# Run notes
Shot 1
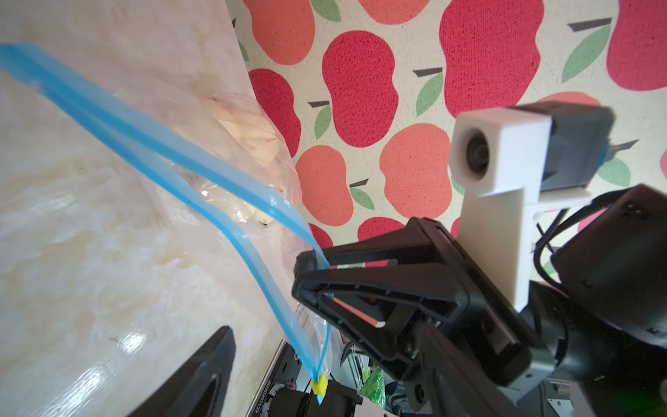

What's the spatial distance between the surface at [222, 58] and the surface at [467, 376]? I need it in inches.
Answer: approx. 17.7 in
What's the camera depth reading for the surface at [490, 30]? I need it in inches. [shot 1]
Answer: approx. 13.7 in
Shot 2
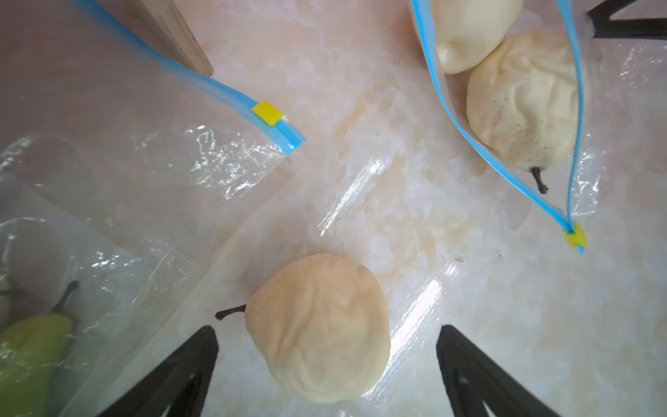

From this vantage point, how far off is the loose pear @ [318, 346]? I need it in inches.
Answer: approx. 4.5 in
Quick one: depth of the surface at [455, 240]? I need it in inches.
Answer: approx. 7.5 in
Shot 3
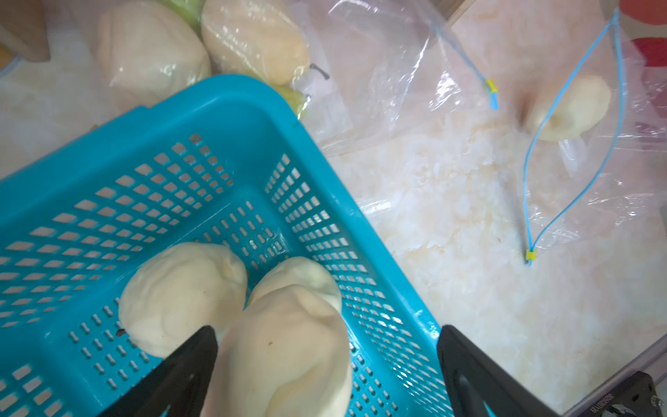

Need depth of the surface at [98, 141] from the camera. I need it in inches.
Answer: approx. 4.3 in
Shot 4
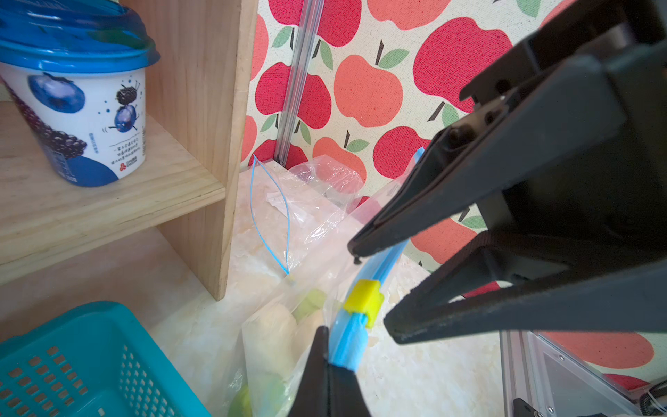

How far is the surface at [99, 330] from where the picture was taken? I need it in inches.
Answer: approx. 8.8 in
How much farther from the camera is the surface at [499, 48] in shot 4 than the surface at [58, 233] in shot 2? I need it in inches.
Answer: 9.9 in
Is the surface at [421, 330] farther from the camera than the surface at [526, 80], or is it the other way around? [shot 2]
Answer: the surface at [421, 330]
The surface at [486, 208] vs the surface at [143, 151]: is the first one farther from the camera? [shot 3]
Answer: yes
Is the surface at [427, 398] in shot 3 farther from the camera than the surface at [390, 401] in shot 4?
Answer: no
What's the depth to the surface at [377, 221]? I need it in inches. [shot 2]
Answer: approx. 7.4 in
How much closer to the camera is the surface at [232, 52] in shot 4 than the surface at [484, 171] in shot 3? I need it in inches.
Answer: 4.9 in
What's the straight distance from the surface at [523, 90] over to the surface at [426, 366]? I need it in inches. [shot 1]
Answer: approx. 17.4 in
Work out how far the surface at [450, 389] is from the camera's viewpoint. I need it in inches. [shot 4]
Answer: approx. 15.4 in
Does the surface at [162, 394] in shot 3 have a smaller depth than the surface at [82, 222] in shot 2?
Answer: yes
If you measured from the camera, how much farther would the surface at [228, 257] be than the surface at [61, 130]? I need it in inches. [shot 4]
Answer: approx. 6.6 in
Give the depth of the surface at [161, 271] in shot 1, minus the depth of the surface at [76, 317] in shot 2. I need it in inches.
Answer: 3.6 in
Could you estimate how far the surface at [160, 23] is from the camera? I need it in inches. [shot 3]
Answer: approx. 6.1 in
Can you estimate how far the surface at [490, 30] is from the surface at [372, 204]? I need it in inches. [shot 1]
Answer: approx. 13.1 in
